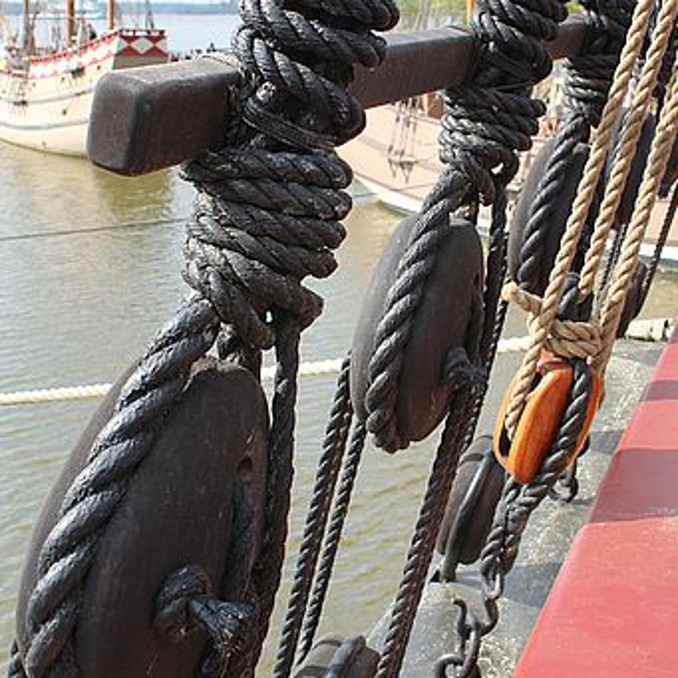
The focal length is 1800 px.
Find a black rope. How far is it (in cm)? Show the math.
Location: (333, 539)
Edges: (301, 659), (360, 424)
Span in the image = √((360 - 301)² + (659 - 424)²) = 242 px
Physical span ≈ 24.4 cm
Depth = focal length × physical span / span in the image = 1800 × 24.4 / 242 = 181.5 cm
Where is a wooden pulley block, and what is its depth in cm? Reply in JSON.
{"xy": [160, 543], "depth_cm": 123.7}
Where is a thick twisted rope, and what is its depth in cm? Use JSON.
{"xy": [313, 533], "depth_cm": 165.3}
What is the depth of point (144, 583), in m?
1.23
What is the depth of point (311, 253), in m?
1.31
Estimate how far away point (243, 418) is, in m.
1.29
